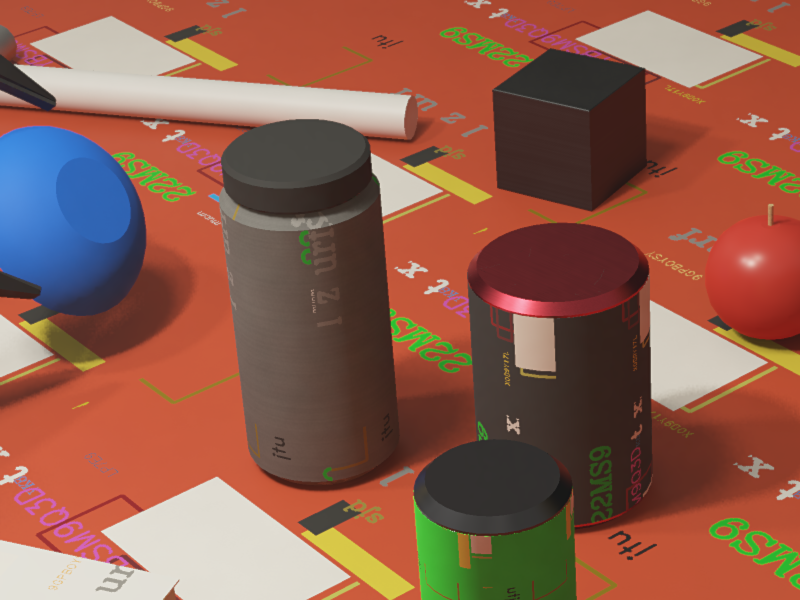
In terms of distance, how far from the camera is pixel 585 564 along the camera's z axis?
94.9cm

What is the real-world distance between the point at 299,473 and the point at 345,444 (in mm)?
25

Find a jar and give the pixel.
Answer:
(310, 300)

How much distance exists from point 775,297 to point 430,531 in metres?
0.34

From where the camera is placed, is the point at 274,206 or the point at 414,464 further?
the point at 414,464

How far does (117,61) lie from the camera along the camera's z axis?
4.658 ft

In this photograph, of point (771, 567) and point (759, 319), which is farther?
point (759, 319)

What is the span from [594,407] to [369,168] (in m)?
0.14

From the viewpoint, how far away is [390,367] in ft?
3.29

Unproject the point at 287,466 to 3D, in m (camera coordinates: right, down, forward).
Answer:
(-0.048, 0.072, 1.003)

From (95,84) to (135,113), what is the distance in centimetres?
2.9

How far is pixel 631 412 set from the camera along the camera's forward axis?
95.1 centimetres

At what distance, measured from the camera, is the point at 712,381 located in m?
1.06

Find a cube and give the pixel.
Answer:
(570, 128)

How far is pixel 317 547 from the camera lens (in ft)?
3.19

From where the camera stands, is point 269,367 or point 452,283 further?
point 452,283

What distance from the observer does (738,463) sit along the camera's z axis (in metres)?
1.00

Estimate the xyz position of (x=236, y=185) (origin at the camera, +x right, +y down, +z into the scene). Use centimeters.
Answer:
(-6.6, -4.7, 94.7)

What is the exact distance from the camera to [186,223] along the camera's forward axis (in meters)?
1.23
